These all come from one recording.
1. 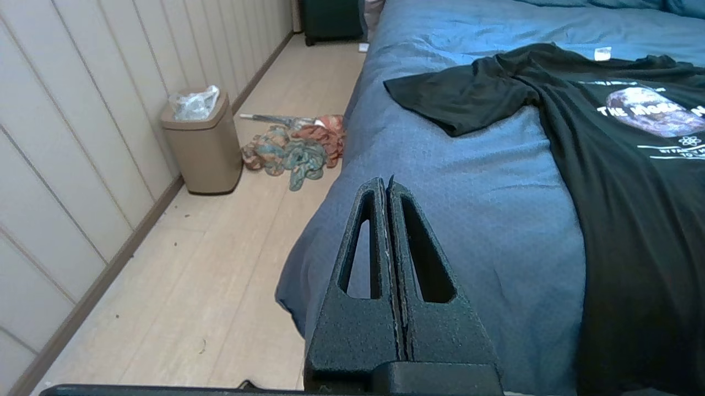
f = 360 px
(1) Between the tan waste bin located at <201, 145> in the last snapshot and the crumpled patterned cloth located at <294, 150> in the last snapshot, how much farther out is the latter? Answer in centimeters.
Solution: I'd say 23.0 cm.
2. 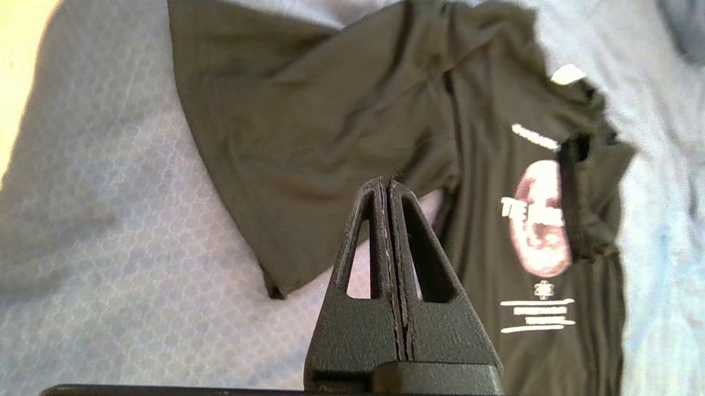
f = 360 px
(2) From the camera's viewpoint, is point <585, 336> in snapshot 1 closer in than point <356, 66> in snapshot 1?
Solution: yes
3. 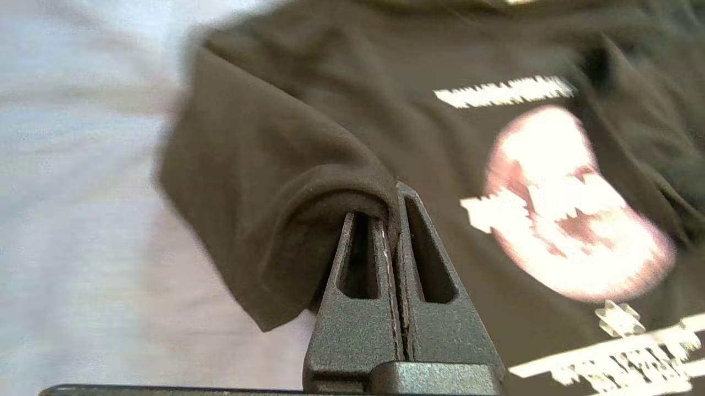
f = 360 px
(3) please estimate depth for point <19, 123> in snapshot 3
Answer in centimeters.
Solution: Depth: 22.0 cm.
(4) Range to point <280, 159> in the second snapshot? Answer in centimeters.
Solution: Around 22.4 cm.
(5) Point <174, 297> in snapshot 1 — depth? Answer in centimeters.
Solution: The camera is 105.0 cm from point <174, 297> in snapshot 1.
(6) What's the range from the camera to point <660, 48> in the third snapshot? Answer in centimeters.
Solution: I'd estimate 28.6 cm.
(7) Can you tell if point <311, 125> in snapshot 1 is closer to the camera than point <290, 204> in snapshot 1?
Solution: no
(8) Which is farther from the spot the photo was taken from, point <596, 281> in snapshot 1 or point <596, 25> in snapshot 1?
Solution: Point <596, 25> in snapshot 1, by depth.
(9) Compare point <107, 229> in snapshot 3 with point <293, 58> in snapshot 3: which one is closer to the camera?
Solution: Point <107, 229> in snapshot 3, by the look of it.
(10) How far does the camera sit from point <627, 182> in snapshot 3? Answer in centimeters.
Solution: Estimated at 24.9 cm.
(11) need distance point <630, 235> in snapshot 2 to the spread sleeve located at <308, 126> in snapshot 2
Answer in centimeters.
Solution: They're about 63.3 cm apart.
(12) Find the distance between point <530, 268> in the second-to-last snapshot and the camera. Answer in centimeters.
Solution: It's about 39.7 cm away.
